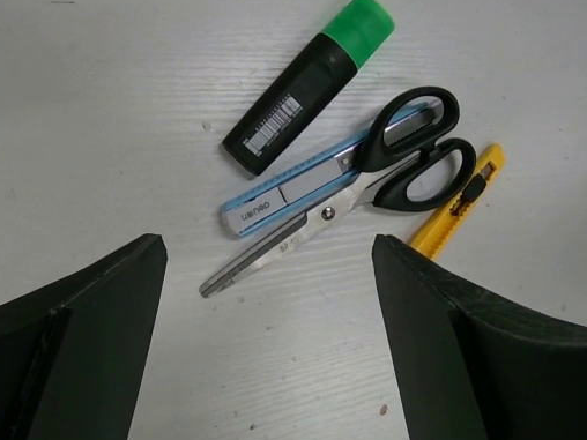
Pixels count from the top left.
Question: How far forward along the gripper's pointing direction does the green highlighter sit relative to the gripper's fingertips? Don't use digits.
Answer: Ten centimetres.

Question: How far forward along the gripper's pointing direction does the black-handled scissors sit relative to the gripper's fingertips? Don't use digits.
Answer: Seven centimetres.

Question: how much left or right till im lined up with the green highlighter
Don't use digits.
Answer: Right: three centimetres.

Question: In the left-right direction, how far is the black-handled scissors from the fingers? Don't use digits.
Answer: Right: six centimetres.

